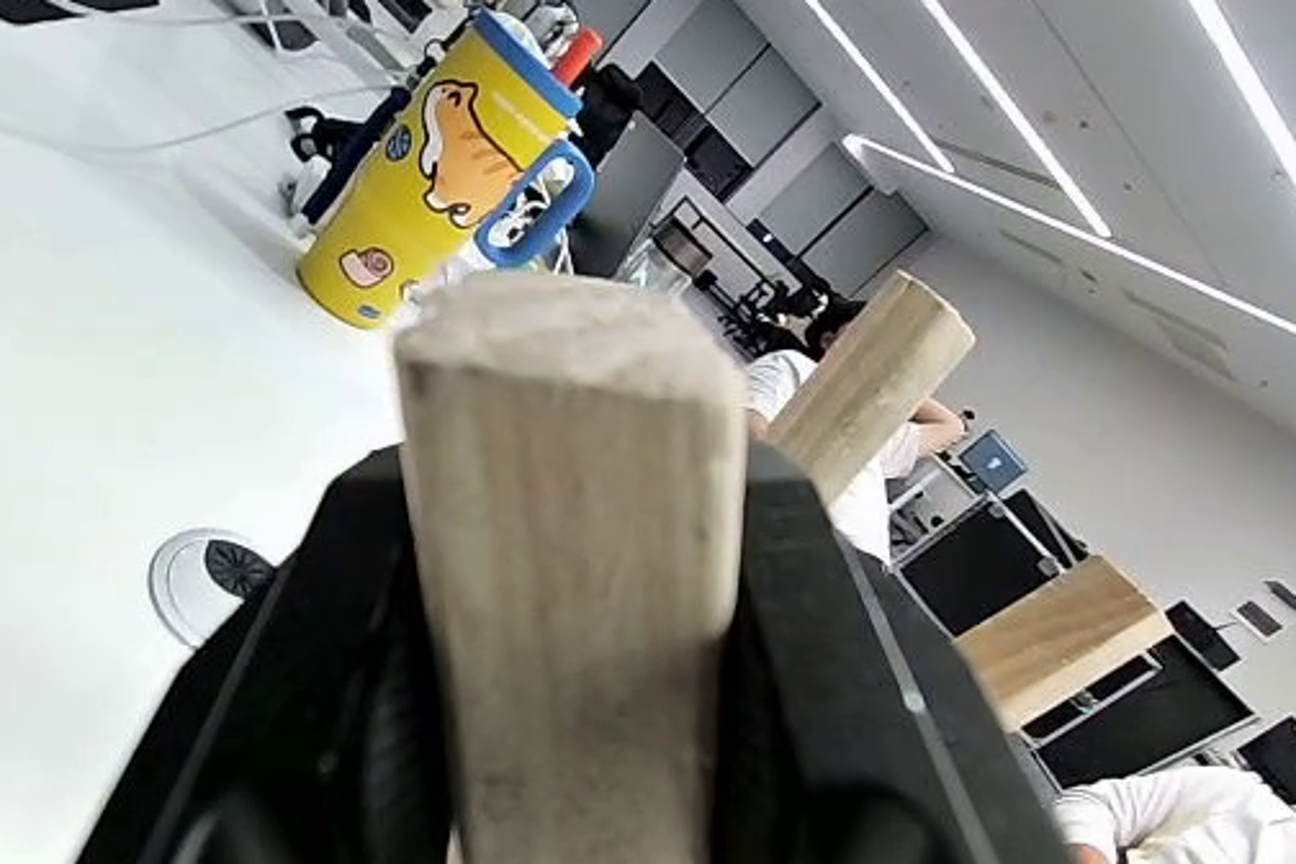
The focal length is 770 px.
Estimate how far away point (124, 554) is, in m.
0.261
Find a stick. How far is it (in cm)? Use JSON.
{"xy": [574, 407], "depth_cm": 5.6}
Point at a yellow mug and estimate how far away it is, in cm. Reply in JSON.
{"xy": [477, 132], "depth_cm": 45.7}
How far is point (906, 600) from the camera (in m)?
0.061
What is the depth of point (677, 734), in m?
0.065
